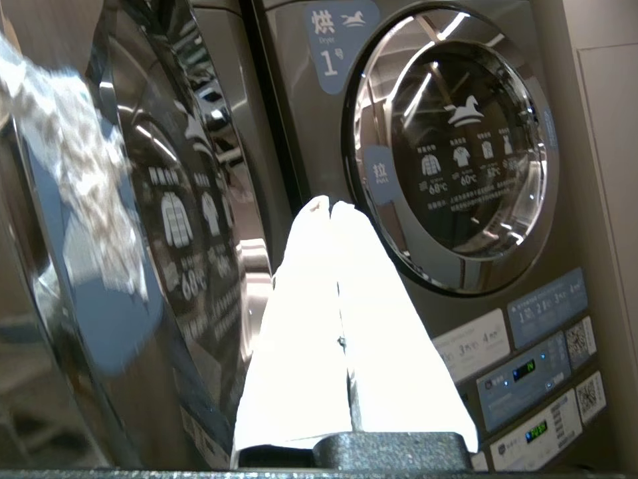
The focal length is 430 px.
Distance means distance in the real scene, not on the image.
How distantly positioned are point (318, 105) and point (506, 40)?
410mm

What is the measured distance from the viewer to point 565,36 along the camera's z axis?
942 mm

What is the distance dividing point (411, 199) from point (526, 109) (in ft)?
1.073

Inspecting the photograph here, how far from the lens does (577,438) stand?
0.973 meters

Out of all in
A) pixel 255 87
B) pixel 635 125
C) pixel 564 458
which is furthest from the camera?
pixel 635 125

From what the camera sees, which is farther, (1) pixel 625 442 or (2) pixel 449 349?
(1) pixel 625 442

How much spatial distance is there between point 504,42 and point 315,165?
1.469ft

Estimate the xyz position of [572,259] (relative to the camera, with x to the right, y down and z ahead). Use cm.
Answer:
(55.6, 4.4, 99.1)

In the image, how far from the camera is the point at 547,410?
92.0cm

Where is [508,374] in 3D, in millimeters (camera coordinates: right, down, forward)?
(367, 261, 865)

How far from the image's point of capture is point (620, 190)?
103.9 cm

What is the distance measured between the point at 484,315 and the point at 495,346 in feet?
0.223

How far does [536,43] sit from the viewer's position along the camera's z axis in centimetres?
93.6

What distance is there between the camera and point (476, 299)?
831 millimetres

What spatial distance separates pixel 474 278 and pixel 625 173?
527 mm

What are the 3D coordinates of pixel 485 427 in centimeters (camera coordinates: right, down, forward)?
(30.9, 35.0, 82.7)

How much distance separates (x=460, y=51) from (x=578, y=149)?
1.291ft

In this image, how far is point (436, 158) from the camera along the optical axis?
781 millimetres

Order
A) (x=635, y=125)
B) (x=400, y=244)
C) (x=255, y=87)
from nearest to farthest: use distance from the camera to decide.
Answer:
(x=255, y=87), (x=400, y=244), (x=635, y=125)

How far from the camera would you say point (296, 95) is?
664 millimetres

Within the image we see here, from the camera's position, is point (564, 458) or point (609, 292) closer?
point (564, 458)

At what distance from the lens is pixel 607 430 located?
1057 millimetres

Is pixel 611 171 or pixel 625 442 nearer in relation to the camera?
pixel 611 171
